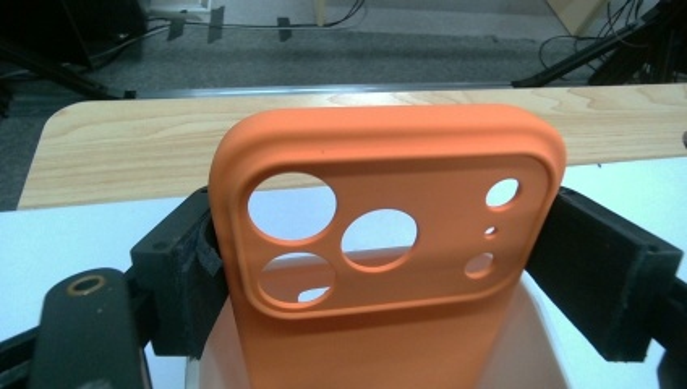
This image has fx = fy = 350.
What depth does the camera see the bin at <538, 341> at?
1: 37cm 2: 9cm 3: 18cm
2
Range to the point at <185, 39>?
1: 60cm 2: 41cm 3: 128cm 4: 87cm
3
Q: distance between the bin at <538, 341> and the point at <316, 81>?
1: 45cm 2: 75cm 3: 125cm
3
How far back from the lens is the point at <195, 273>?
1: 7cm 2: 3cm 3: 4cm 4: 2cm
1
The point at <31, 286> is how far from the camera?
1: 36cm 2: 18cm 3: 156cm 4: 75cm
2
The point at <316, 81> is how far from the camera?
1: 125cm 2: 63cm 3: 246cm
1
Is the point at <167, 282> or the point at <323, 73> the nearer one?
1: the point at <323, 73> 2: the point at <167, 282>
2
